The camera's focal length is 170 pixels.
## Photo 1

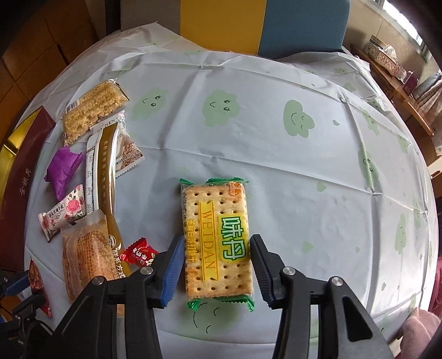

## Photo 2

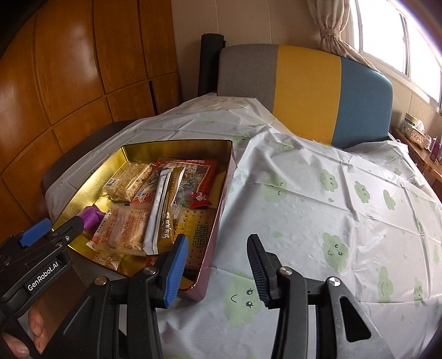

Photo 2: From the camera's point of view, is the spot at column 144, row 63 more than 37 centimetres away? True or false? True.
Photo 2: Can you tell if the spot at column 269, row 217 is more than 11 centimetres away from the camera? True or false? True.
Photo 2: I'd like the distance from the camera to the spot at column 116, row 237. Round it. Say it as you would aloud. Eighteen centimetres.
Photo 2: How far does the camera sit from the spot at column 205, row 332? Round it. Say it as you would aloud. Fourteen centimetres.
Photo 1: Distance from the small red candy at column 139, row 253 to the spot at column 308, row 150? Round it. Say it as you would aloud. Nineteen centimetres.
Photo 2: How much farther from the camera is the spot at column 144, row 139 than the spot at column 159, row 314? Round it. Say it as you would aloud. Thirty-four centimetres.
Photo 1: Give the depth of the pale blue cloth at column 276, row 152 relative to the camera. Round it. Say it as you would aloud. Sixteen centimetres.
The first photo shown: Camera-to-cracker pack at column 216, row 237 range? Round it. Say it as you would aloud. Twelve centimetres.
